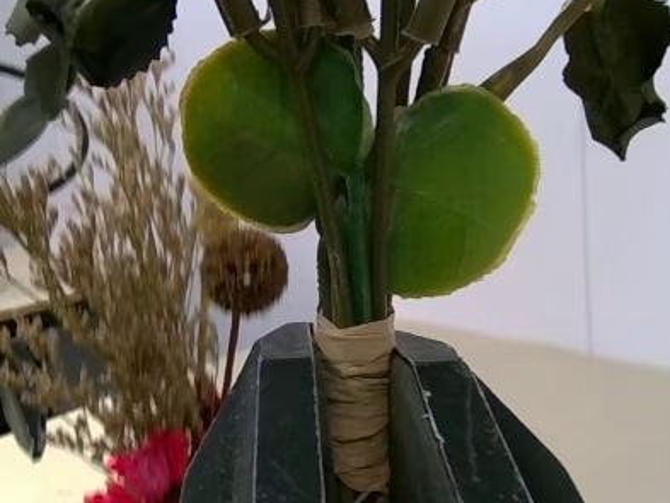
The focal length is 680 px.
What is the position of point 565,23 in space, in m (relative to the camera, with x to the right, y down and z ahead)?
(0.034, -0.034, 0.104)

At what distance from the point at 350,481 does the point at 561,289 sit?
0.705 metres

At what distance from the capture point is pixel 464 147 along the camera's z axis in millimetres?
86

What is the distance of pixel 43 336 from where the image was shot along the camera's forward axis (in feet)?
0.693

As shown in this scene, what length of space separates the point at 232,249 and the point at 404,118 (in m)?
0.118

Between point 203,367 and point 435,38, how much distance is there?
166 millimetres

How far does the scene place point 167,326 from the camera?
21.5cm

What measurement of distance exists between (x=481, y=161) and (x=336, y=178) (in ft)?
0.061

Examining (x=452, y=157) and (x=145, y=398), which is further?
(x=145, y=398)

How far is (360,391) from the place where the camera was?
88 mm

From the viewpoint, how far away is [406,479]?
0.077m

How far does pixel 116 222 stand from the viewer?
0.208 metres

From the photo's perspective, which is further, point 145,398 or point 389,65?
point 145,398

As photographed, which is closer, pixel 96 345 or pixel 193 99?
pixel 193 99

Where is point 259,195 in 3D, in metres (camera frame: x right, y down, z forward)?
(-0.010, -0.007, 0.087)

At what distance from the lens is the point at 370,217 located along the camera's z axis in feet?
0.275

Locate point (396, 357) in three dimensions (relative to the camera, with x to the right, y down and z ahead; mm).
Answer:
(8, 14, 89)

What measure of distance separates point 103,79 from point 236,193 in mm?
23

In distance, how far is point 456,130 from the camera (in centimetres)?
8.7

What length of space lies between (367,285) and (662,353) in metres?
0.683

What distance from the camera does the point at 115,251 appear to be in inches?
8.27
